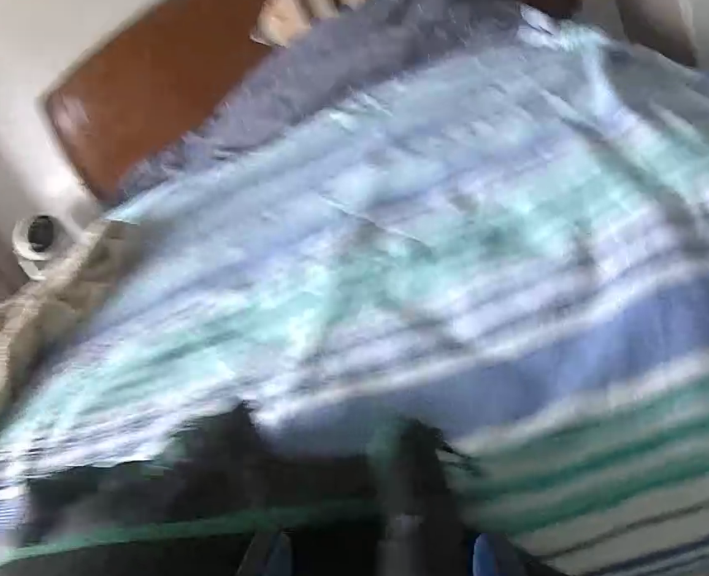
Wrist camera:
Nearer to camera: the point at column 95, row 310, or the point at column 200, row 572?
Comparing the point at column 95, row 310 with the point at column 200, row 572, the nearer to the camera is the point at column 200, row 572.
What distance separates the point at column 655, row 375 from the camera?
The depth at the point at column 655, row 375 is 8.4 inches.
Let me know whether the point at column 502, row 564 is farther from the camera than 7 inches. Yes or no?
no
